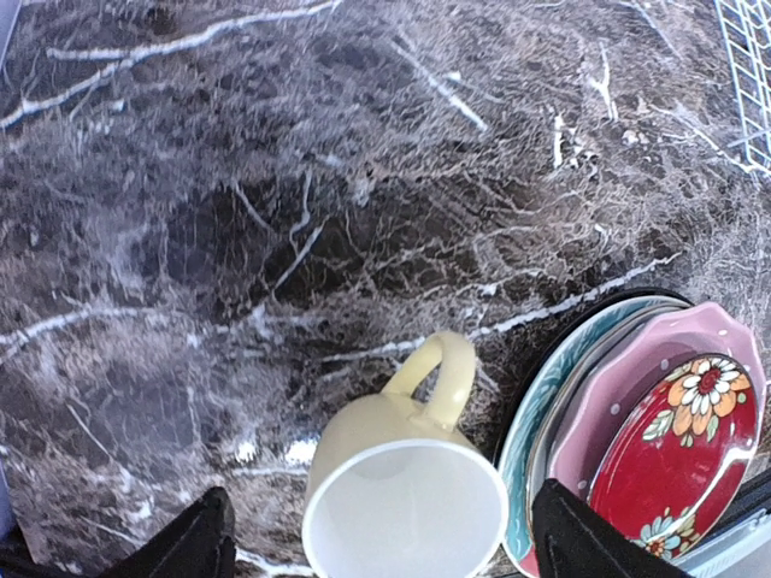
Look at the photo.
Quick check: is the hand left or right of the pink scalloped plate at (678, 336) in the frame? Left.
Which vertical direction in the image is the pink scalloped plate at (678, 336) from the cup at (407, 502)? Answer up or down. Up.
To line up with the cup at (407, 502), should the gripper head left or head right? Right.
